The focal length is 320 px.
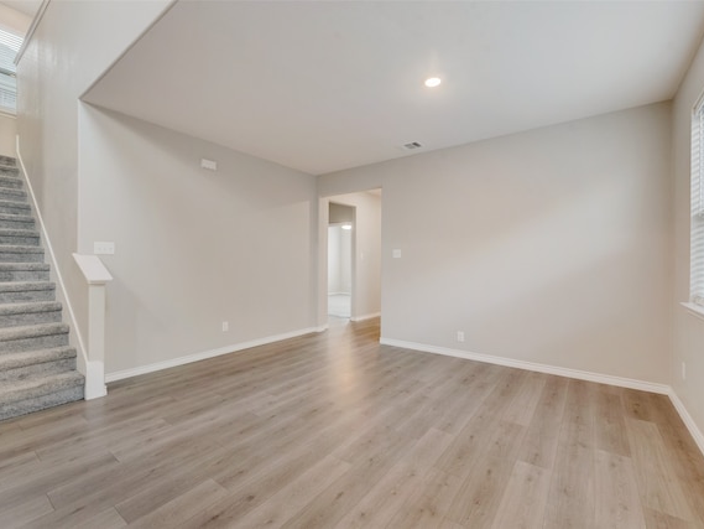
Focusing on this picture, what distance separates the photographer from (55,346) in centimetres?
287

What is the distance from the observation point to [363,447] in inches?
78.3

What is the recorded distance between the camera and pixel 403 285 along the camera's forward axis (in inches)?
171

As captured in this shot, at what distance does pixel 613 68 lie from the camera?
2347 mm

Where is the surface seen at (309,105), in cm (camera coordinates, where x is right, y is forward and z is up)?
(-39, 291, 147)

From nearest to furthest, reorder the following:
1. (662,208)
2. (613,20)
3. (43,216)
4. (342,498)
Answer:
1. (342,498)
2. (613,20)
3. (662,208)
4. (43,216)

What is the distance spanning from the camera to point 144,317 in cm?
326

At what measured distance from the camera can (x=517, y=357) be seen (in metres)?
3.50

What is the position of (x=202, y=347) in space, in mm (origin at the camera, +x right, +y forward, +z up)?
(-1786, 3751, -986)

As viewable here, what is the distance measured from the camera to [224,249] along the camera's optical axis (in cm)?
398

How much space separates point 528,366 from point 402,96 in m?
3.04

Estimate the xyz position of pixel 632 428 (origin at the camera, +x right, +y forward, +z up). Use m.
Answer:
(1.99, 2.24, -1.16)

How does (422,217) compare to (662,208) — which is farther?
(422,217)

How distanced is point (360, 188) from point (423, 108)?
6.26 ft

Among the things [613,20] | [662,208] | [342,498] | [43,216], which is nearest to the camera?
[342,498]

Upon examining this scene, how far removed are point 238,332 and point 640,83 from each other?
474 cm

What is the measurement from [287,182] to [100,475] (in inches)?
154

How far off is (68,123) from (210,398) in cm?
291

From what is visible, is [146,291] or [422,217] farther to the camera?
[422,217]

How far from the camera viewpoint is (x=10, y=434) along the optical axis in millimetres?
2105

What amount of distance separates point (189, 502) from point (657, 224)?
159 inches

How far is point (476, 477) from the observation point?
1.72m

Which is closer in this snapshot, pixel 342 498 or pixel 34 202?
pixel 342 498
